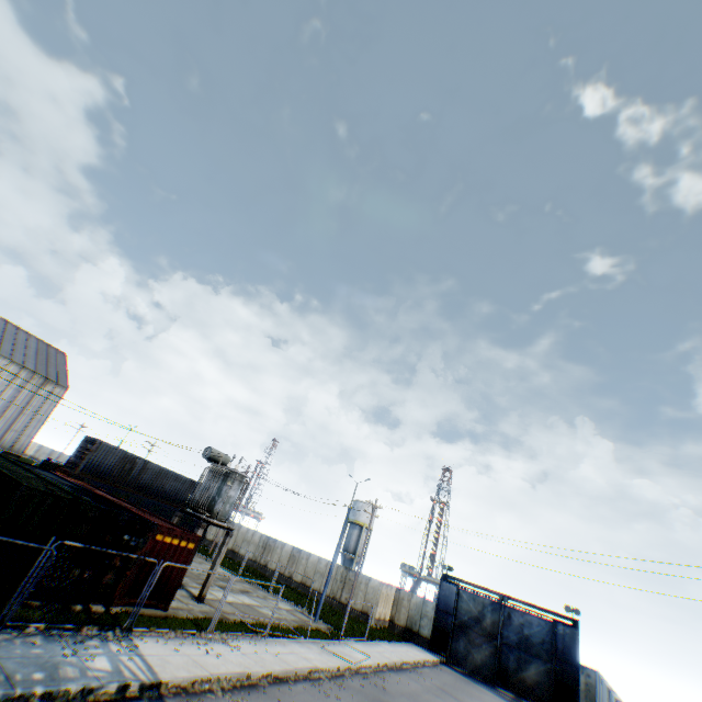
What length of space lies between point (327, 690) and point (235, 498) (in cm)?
1002

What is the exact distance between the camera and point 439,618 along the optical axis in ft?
105

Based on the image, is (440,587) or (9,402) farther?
(9,402)

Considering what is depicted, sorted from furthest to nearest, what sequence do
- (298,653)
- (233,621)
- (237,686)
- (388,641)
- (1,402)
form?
(1,402) > (388,641) > (233,621) > (298,653) > (237,686)

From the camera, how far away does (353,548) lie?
53531 millimetres

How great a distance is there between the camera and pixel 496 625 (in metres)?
30.0

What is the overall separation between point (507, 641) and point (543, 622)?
3.36 meters

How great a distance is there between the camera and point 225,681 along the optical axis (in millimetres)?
11367

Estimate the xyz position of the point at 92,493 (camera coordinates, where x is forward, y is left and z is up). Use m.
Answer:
(18.14, 13.35, -7.34)

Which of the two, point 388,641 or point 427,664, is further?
point 388,641

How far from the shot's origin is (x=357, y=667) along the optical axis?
18109mm

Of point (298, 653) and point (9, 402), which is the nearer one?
point (298, 653)

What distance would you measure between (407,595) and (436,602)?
9.21ft

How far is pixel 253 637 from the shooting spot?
1586cm

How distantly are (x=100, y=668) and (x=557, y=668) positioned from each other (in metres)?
32.7

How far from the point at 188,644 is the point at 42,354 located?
55.8m

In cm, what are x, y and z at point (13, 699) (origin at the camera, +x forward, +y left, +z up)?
(713, 685, -708)

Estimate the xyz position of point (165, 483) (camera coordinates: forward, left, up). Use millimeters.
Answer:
(34719, 18390, -13074)

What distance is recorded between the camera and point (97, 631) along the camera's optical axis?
425 inches

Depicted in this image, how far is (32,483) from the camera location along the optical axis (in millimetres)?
13398

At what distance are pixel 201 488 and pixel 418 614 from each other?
25191mm

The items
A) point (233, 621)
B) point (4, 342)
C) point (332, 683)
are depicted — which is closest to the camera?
point (332, 683)

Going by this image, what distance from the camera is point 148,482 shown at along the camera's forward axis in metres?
33.4
